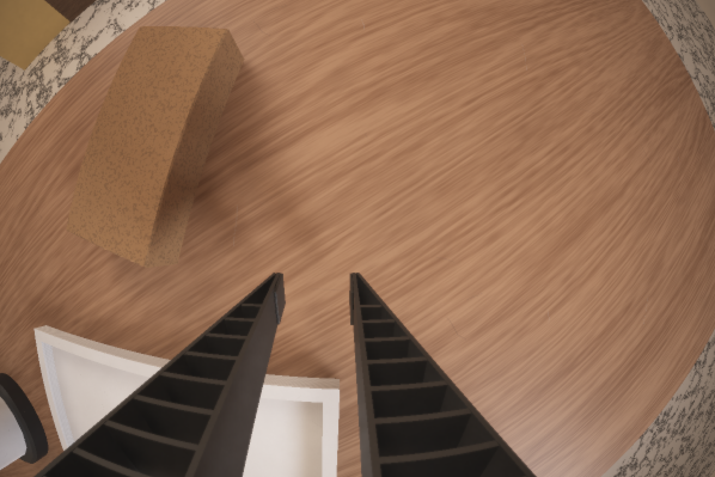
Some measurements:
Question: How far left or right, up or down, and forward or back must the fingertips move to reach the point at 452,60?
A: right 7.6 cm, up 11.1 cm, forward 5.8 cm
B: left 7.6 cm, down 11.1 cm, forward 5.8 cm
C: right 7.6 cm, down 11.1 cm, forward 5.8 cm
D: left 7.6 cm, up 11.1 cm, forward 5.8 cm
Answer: A

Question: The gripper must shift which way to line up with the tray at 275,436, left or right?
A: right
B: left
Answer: B

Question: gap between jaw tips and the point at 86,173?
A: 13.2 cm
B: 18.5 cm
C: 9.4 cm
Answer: A

